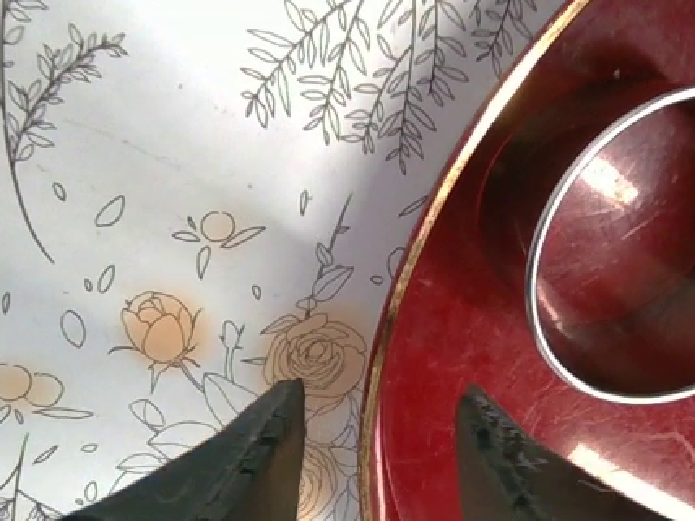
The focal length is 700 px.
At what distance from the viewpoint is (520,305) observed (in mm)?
178

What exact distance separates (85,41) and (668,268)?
5.73 inches

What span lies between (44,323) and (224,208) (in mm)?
51

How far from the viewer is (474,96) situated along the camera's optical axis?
162mm

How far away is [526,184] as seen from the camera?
14.7cm

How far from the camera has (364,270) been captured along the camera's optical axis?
0.174 metres

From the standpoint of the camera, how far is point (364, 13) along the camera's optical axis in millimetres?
152

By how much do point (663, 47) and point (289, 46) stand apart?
0.085m

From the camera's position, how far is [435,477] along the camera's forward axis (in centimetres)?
19.4

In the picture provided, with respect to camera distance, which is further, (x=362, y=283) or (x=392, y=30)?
(x=362, y=283)

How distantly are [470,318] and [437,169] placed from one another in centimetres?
4.0

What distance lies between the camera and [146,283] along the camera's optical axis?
0.546 ft

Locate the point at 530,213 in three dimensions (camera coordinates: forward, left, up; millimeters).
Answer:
(140, -37, 9)

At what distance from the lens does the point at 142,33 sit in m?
0.147

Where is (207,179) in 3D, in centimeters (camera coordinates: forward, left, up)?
(16.0, 3.1, 1.8)

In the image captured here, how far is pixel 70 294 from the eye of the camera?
0.165 m

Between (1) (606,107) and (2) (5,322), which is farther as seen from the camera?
(2) (5,322)

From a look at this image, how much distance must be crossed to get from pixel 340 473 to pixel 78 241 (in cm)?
9.4

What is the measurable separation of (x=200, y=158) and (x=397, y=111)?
0.045m

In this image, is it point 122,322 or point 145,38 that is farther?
point 122,322

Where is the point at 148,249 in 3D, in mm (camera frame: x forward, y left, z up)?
(164, 45, 2)
